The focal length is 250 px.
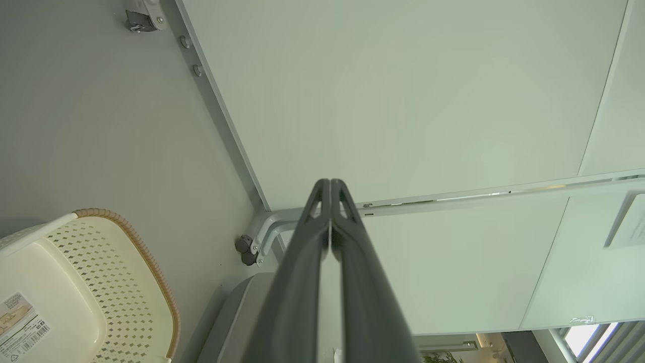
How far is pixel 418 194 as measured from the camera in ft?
3.020

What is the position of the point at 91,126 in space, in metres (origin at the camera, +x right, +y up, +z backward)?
(-0.458, 0.092, -0.467)

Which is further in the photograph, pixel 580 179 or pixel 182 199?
pixel 580 179

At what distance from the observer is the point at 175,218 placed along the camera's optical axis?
0.641 m

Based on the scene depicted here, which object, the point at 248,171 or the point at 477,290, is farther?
the point at 477,290

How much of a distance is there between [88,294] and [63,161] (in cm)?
23.9

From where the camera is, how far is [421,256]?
1.091 metres

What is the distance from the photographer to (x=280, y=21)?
657 millimetres

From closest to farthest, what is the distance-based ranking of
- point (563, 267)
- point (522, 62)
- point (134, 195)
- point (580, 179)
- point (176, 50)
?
point (134, 195), point (522, 62), point (176, 50), point (580, 179), point (563, 267)

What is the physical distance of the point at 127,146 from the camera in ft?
1.763

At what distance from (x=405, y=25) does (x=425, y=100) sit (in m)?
0.211

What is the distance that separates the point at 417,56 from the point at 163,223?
2.607 ft

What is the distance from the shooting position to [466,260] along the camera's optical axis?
3.528ft

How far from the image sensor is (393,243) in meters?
1.064

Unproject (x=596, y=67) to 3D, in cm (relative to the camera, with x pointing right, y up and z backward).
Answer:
(73.7, 28.5, -62.1)

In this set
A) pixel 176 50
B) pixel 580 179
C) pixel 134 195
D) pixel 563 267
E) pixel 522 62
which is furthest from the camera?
pixel 563 267

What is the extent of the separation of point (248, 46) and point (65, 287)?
672mm

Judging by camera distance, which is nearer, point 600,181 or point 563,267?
point 600,181

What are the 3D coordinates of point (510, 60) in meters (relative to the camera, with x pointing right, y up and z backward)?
(0.500, 0.302, -0.643)

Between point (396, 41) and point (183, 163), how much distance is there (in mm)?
680

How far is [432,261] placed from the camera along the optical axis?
3.613 ft

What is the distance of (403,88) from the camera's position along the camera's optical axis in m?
0.720

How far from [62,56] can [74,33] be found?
0.061 m
